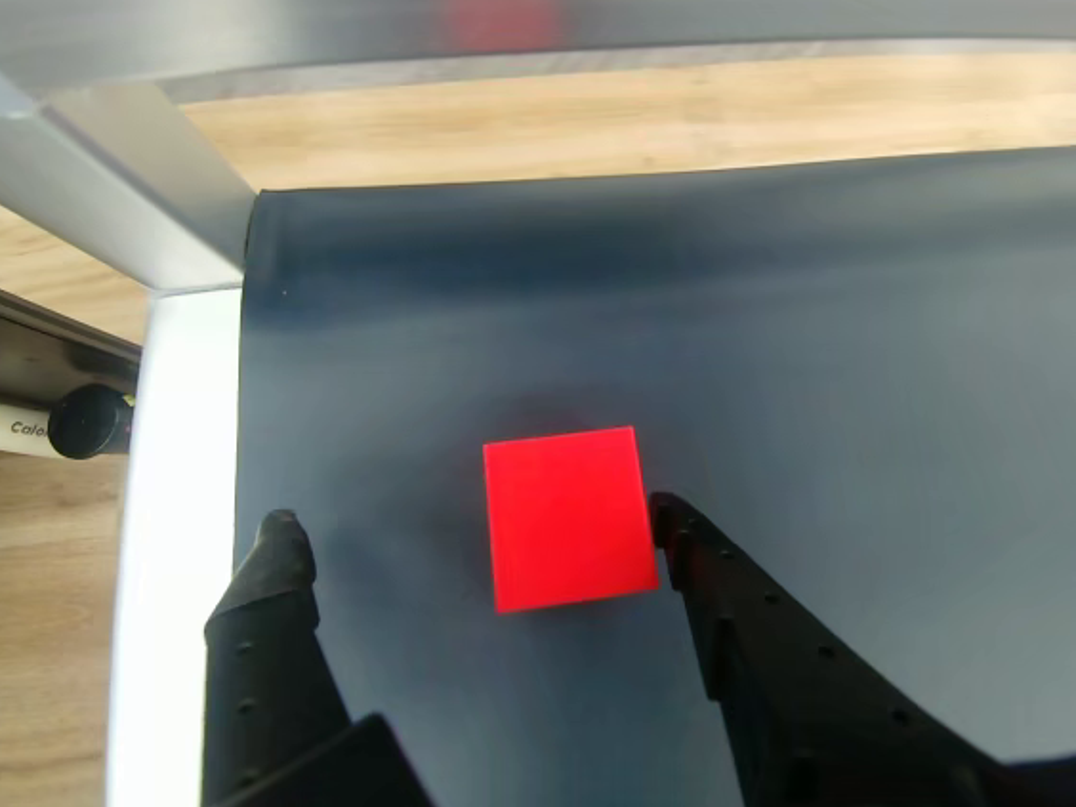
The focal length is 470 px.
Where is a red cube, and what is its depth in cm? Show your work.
Pixel: (567, 517)
Edge pixels: (558, 436), (577, 601)
Apparent size = sqrt((577 - 558)**2 + (601 - 436)**2) = 166 px
Actual size ~ 2.9 cm
Distance from the camera = focal length * actual size / apparent size = 470 * 2.9 / 166 = 8.2 cm
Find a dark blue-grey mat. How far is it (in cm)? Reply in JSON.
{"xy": [888, 399], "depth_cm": 13.0}
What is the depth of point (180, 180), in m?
0.10
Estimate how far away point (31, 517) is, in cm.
78.3
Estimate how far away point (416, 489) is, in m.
0.12
